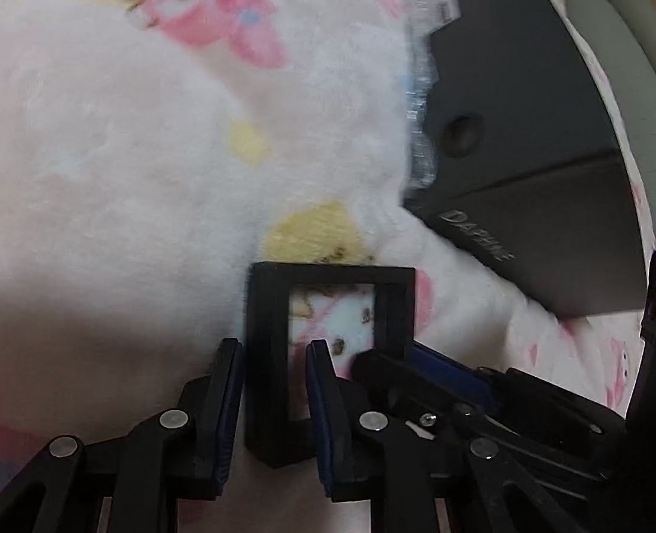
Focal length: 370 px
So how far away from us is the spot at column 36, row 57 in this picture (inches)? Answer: approximately 2.6 inches
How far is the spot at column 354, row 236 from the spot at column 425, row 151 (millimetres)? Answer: approximately 80 millimetres
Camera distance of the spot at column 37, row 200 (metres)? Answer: approximately 0.068 metres
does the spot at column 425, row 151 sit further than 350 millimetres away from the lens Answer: no
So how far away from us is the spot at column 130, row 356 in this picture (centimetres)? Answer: approximately 8.1 centimetres
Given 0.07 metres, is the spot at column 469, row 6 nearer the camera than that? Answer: no
